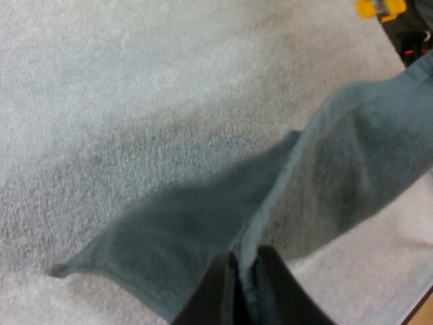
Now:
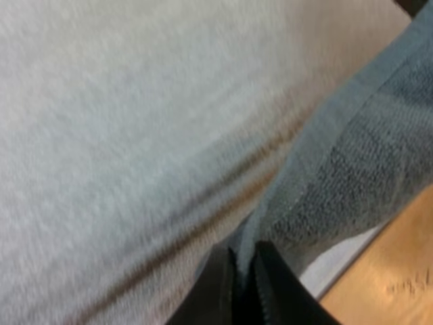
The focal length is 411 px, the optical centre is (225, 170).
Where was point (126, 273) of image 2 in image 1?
out of view
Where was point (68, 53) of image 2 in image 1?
[114, 74]
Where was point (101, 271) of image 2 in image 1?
out of view
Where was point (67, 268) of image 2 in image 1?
out of view
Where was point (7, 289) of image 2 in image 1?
out of view
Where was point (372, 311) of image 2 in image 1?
out of view
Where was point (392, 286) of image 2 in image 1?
out of view
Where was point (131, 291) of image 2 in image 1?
out of view
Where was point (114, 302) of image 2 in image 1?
out of view
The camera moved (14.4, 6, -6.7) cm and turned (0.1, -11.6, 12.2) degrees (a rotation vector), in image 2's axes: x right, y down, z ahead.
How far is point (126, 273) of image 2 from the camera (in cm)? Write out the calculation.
Match in image 1: out of view, so can't triangulate
Estimated depth: about 42.1 cm
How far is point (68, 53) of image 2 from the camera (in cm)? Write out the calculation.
Match in image 1: (114, 74)
Lens distortion: small
With the camera's turn undone = (114, 74) rotated by (-0.1, 11.6, -12.2) degrees = (182, 94)
Parallax in x = 182 - 68 = 114 px
Pixels from centre = 182 - 225 = -43 px
Depth = (focal length * move right - pixels from centre * move ahead) / parallax = (411 * 14.4 - (-43) * (-6.7)) / 114 = (5918.4 - 288.1) / 114 = 5630.3 / 114 = 49.4 cm
